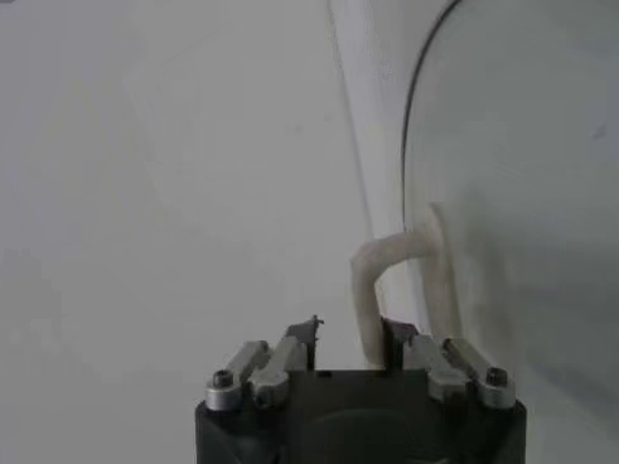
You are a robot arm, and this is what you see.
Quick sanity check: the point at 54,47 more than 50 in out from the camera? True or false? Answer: false
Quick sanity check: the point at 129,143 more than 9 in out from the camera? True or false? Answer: true
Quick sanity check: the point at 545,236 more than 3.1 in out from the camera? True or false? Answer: true
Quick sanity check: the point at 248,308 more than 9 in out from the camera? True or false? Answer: true
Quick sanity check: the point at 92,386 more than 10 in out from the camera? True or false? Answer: true
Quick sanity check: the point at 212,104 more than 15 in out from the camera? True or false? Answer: true
